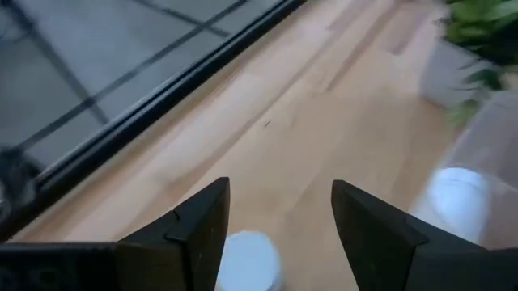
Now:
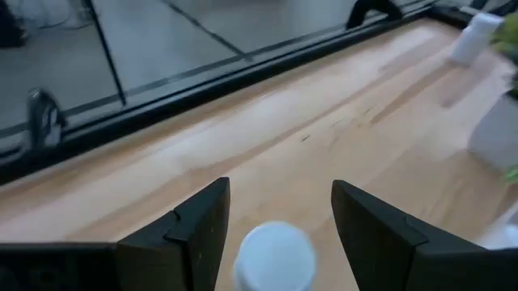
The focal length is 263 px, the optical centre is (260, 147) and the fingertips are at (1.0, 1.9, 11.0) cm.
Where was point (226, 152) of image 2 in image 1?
[198, 156]
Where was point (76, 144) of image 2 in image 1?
[54, 191]
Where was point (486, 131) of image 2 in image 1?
[432, 74]
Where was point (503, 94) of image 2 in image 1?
[441, 39]
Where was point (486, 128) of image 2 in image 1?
[432, 71]
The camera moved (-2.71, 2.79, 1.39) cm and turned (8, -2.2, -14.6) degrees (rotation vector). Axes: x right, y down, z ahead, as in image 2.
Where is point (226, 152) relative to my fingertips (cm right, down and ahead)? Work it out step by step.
Same point in image 1: (198, 156)
Lens distortion: small
Without the rotation = (198, 156) rotated by (-8, 2.2, 14.6) degrees = (203, 178)
Shift in y = 178 - 152 = 26 px
Pixels from centre = 178 - 147 = 31 px
Depth = (focal length · move down - pixels from centre · move ahead) / shift = (263 · 2.79 - 31 · 1.39) / 26 = (733.77 - 43.09) / 26 = 690.68 / 26 = 26.6 cm
Right of the camera = (x - centre x) · depth / focal length = (226 - 260) · 26.6 / 263 = -3.4 cm
Down from the camera = (y - centre y) · depth / focal length = (152 - 147) · 26.6 / 263 = 0.5 cm
Offset = (right, down, depth) - fingertips = (-3.4, 0.5, 26.6) - (1.0, 1.9, 11.0) = (-4.4, -1.4, 15.6) cm
If I closed now, would that point be between the fingertips? no
